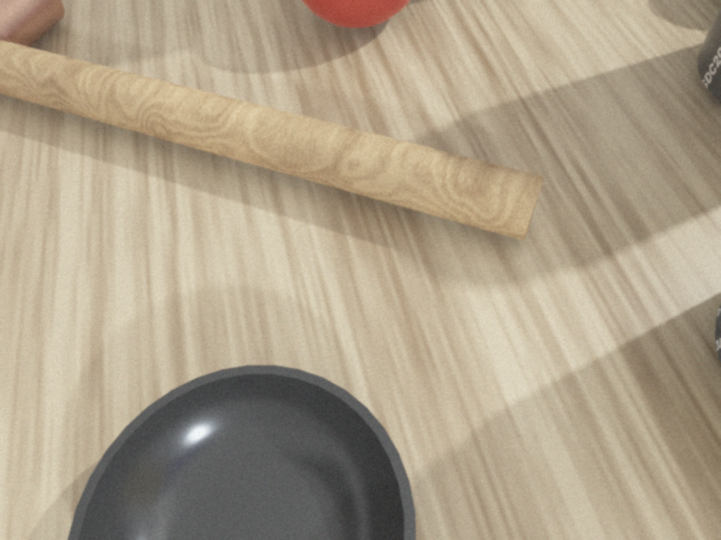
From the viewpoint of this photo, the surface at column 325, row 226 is 0.24 meters away.
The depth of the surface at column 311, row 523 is 0.17 meters.
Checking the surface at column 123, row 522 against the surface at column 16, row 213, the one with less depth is the surface at column 123, row 522.
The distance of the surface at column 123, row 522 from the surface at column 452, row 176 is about 0.15 meters.
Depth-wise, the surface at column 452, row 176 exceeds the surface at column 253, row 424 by 0.03 meters.
